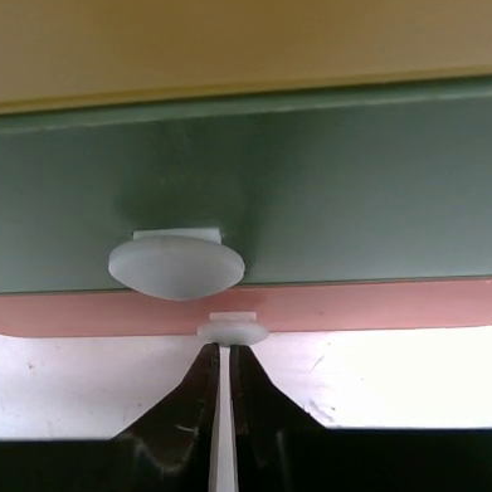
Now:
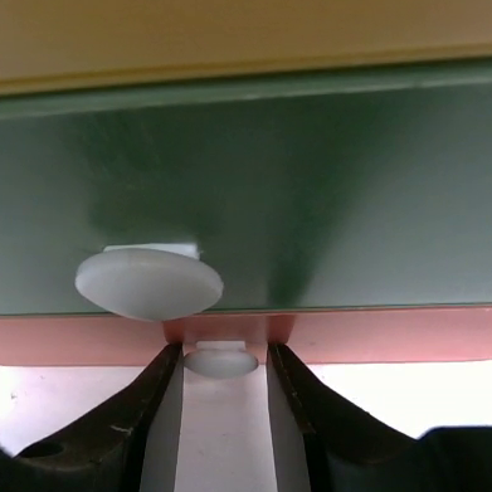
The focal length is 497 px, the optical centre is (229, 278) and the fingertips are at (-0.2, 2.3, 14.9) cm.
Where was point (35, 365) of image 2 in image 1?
[53, 336]
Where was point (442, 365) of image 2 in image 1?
[443, 331]
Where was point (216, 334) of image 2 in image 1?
[228, 306]
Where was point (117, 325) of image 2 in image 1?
[138, 300]
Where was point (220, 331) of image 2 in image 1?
[233, 303]
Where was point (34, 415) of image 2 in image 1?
[52, 384]
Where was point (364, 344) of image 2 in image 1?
[370, 313]
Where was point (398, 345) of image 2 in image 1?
[402, 313]
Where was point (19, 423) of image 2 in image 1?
[39, 392]
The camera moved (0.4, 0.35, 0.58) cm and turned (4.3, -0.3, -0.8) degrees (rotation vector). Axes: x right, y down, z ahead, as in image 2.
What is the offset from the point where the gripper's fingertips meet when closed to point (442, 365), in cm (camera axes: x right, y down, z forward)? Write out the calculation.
Match in image 1: (443, 331)
Lens distortion: small
Corrected for the turn = (443, 331) rotated by (-4.3, 0.3, 0.8) degrees = (447, 372)
Parallax in y = 372 - 365 = 7 px, too small to triangulate
Estimated depth: about 17.3 cm
Right of the camera = (x - centre x) * depth / focal length = (442 - 229) * 17.3 / 497 = 7.4 cm
Down from the camera = (y - centre y) * depth / focal length = (365 - 278) * 17.3 / 497 = 3.0 cm
Offset = (right, down, depth) - fingertips = (7.4, 3.0, 17.3) - (-0.2, 2.3, 14.9) = (7.6, 0.7, 2.4) cm
If I closed now, would that point be between the fingertips? no
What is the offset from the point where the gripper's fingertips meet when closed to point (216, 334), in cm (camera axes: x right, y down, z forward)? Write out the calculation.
Match in image 1: (228, 306)
Lens distortion: small
Corrected for the turn = (228, 306) rotated by (-4.3, 0.3, 0.8) degrees = (230, 344)
Parallax in x = 230 - 216 = 14 px
Pixels from centre = 230 - 229 = 1 px
Depth = (focal length * move right - pixels from centre * move ahead) / parallax = (497 * 0.4 - 1 * 0.58) / 14 = (198.8 - 0.58) / 14 = 198.22 / 14 = 14.2 cm
Right of the camera = (x - centre x) * depth / focal length = (216 - 229) * 14.2 / 497 = -0.4 cm
Down from the camera = (y - centre y) * depth / focal length = (334 - 278) * 14.2 / 497 = 1.6 cm
Offset = (right, down, depth) - fingertips = (-0.4, 1.6, 14.2) - (-0.2, 2.3, 14.9) = (-0.2, -0.7, -0.7) cm
If I closed now, would that point be between the fingertips? maybe
